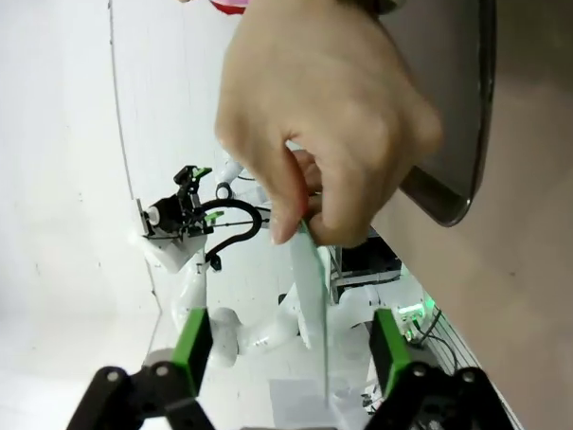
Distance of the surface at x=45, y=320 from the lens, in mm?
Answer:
Maybe 3235 mm.
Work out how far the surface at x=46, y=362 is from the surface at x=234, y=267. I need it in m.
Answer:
Roughly 2.329 m.
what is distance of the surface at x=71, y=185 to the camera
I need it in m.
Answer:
Roughly 2.863 m from the viewpoint.
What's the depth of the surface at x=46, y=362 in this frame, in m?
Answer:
The depth is 2.671 m.
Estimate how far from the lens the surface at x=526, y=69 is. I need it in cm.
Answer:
About 33.9 cm.
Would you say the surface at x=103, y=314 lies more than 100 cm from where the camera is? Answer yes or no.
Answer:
Yes
